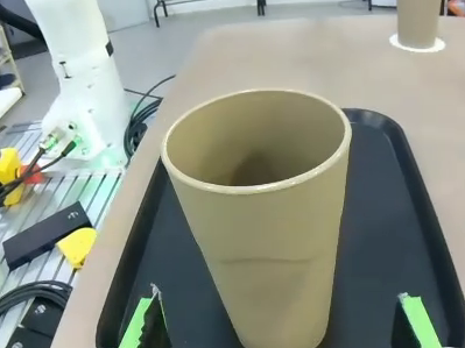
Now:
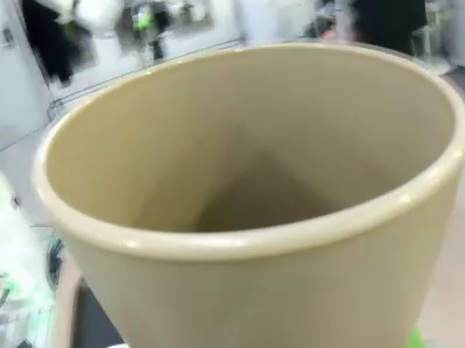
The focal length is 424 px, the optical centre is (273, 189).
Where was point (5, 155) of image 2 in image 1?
hidden
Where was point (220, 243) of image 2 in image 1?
moved
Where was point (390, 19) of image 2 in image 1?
out of view
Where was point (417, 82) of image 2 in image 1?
moved
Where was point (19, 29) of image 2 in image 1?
out of view
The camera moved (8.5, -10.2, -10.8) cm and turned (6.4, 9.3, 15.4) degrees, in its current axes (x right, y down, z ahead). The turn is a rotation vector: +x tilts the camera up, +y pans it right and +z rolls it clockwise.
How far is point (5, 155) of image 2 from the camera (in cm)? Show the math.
Same point in image 1: hidden, so can't triangulate
Depth: about 351.4 cm
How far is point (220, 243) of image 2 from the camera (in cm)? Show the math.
Same point in image 1: it moved, so can't triangulate
Depth: about 5.0 cm
